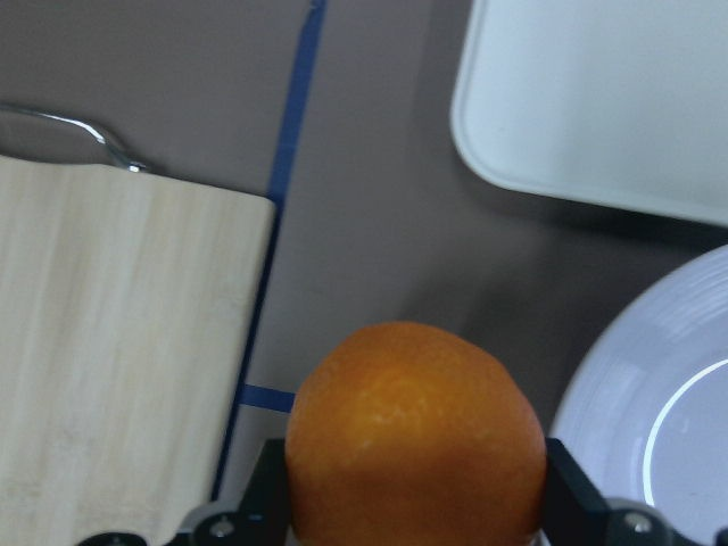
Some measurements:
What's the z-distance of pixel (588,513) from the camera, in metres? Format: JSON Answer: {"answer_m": 0.113}
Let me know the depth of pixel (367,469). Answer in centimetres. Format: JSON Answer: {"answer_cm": 12.5}
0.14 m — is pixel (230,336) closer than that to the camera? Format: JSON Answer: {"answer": false}
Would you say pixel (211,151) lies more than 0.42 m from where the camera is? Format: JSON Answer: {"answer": false}
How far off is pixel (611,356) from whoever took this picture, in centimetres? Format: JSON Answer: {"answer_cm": 23.6}
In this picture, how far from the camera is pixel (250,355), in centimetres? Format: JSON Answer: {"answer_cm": 25.6}
